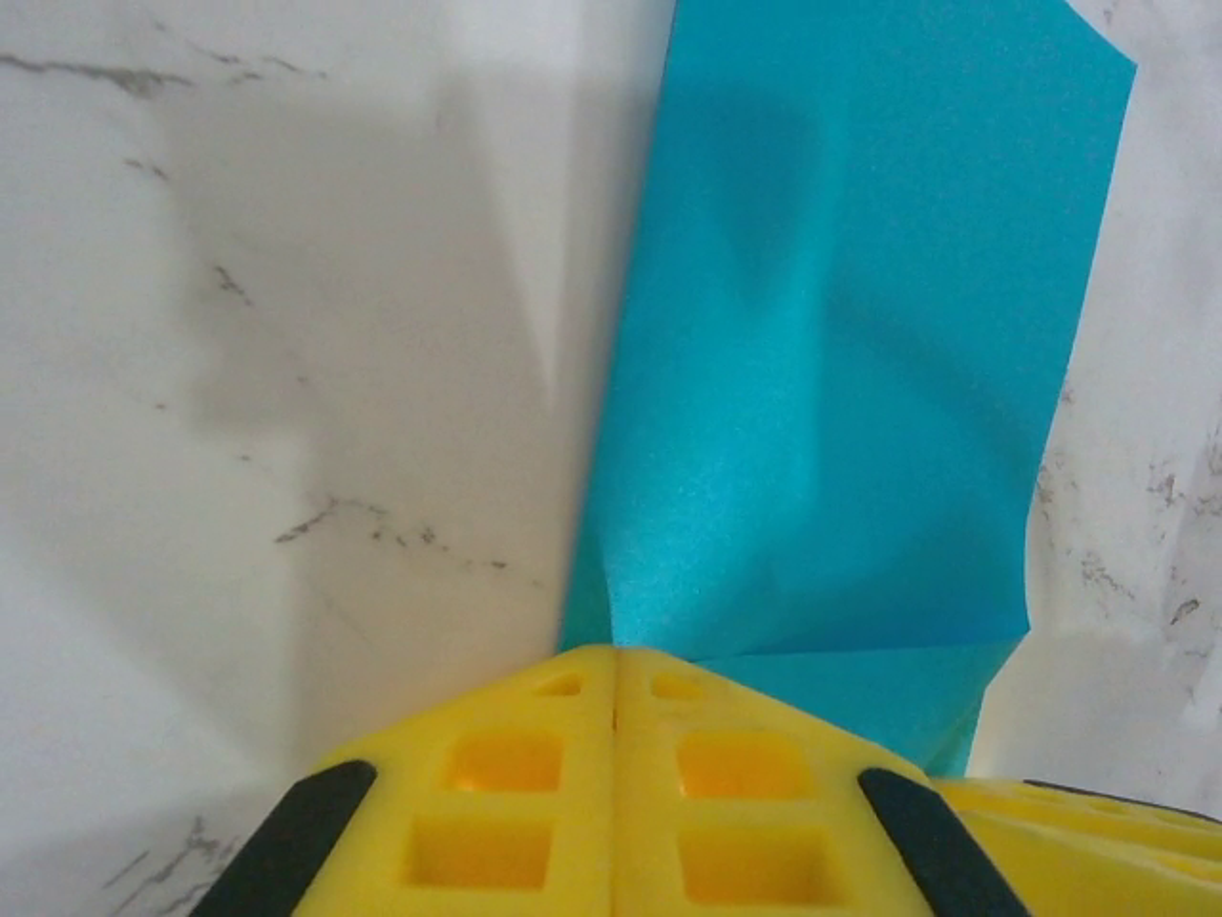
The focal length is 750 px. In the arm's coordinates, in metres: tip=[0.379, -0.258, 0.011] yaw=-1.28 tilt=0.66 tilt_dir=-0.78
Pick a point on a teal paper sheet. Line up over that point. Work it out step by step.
Teal paper sheet: at (871, 205)
Going straight down, the gripper lands at: (616, 688)
Error right in the image ≈ 0.040 m
Error up in the image ≈ 0.061 m
Image right, in the arm's axes = (cos(yaw), sin(yaw)) = (cos(-1.28), sin(-1.28)) = (0.287, -0.958)
Image up, in the arm's axes = (-sin(yaw), cos(yaw)) = (0.958, 0.287)
Move = error right * image right + error up * image up = 0.040 * (0.287, -0.958) + 0.061 * (0.958, 0.287) = (0.070, -0.021) m
Goal = tip + move = (0.379, -0.258) + (0.070, -0.021) = (0.449, -0.279) m
Distance to move = sqrt(0.070^2 + (-0.021)^2) = 0.073 m
Already lined up (within 0.02 m)? 0.073 >= 0.02, so no
